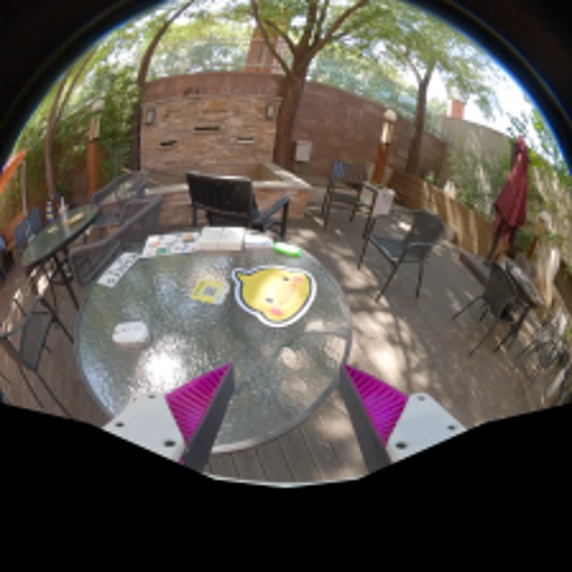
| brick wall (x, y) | x=218, y=116 |
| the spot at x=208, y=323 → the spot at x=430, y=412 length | 0.5 m |
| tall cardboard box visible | no |
